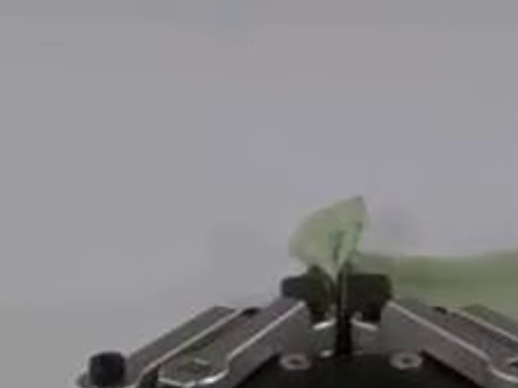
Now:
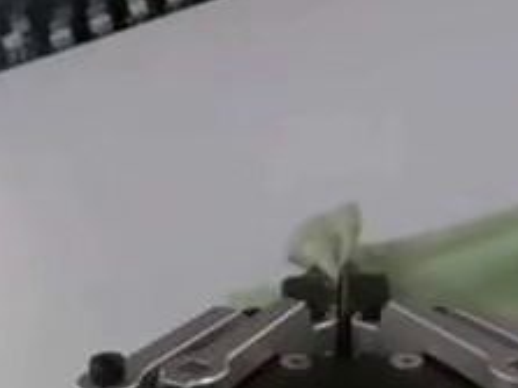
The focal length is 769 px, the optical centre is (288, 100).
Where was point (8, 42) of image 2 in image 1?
out of view
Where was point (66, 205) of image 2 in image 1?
out of view
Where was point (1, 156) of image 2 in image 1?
out of view
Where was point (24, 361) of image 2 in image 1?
out of view
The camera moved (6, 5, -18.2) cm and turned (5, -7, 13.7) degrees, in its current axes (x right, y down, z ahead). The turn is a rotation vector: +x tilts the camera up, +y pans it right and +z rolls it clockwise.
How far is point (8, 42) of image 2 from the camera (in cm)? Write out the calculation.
In image 1: out of view, so can't triangulate
Depth by eye ≈ 132.6 cm
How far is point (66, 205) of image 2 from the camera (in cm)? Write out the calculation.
In image 1: out of view, so can't triangulate
Depth by eye ≈ 42.3 cm
